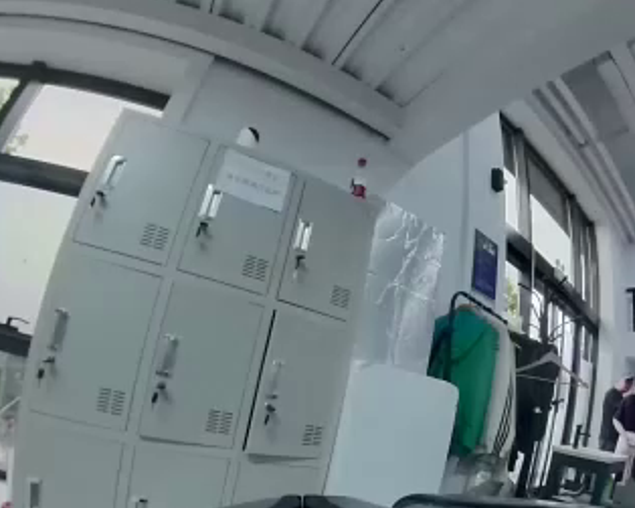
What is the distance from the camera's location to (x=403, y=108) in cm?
194.0

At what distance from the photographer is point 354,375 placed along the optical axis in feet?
2.922

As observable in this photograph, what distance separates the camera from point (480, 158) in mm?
2456

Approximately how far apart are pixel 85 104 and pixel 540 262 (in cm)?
421.4

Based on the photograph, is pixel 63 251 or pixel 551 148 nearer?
pixel 63 251

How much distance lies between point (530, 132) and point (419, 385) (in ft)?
14.008

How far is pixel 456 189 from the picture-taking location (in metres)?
2.162

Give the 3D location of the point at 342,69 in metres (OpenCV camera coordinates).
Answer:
(0.154, -1.118, 1.818)

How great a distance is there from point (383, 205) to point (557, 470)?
200.9 centimetres

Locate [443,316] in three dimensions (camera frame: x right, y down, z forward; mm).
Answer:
(700, 319, 1593)

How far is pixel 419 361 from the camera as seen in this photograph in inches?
45.42

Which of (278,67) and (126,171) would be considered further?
(278,67)

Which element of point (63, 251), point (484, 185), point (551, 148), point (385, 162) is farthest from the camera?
point (551, 148)

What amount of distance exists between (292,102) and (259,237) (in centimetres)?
114.0

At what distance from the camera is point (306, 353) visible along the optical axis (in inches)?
33.71

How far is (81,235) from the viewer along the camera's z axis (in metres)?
0.695

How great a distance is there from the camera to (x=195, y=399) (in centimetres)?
69.0
